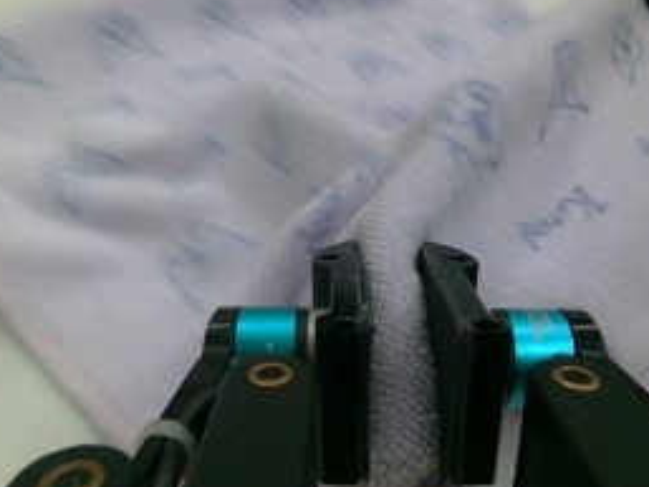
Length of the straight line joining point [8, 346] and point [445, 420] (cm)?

12.5

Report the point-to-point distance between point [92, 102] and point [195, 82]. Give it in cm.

4.3

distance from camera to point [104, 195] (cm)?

19.1

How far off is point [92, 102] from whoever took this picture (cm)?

22.6

